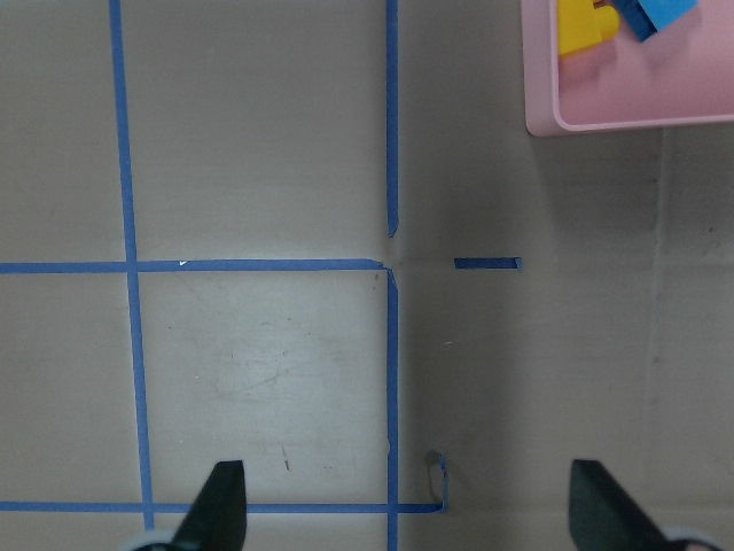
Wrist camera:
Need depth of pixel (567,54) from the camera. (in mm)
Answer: It's about 434 millimetres away.
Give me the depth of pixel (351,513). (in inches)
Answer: It's 20.5 inches away.
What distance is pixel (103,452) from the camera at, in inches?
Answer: It's about 20.3 inches away.
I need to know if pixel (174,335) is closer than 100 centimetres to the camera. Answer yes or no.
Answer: Yes.
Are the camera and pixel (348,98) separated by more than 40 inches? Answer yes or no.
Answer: No.
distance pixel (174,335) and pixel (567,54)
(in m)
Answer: Estimated: 0.423 metres.
